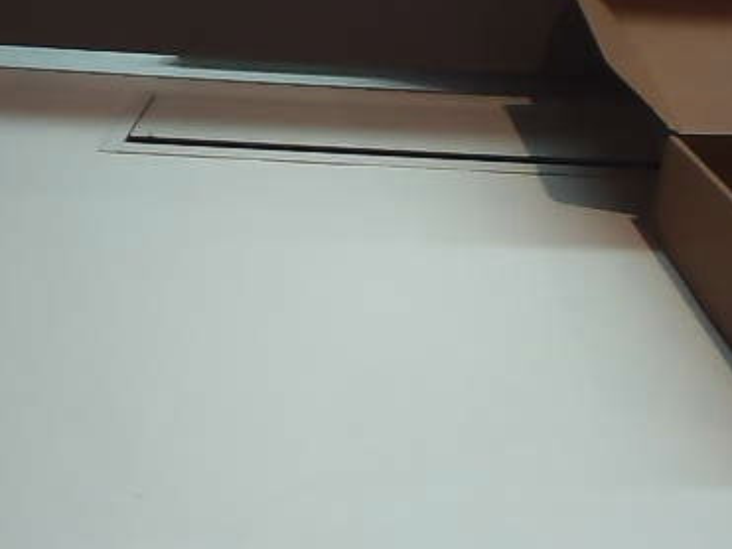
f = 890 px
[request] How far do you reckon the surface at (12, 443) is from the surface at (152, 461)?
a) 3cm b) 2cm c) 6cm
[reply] c)
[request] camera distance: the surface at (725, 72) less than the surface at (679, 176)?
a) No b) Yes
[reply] a)
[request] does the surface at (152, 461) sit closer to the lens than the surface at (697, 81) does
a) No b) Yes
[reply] b)
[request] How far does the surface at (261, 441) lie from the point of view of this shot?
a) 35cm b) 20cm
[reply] a)
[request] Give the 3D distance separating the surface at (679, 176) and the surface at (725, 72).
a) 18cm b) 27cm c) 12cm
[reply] c)
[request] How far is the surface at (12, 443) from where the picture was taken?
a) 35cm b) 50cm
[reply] a)
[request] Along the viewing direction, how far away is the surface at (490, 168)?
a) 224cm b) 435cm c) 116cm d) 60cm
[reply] d)
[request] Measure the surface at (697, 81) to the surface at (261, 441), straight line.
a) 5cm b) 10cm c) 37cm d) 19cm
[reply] c)
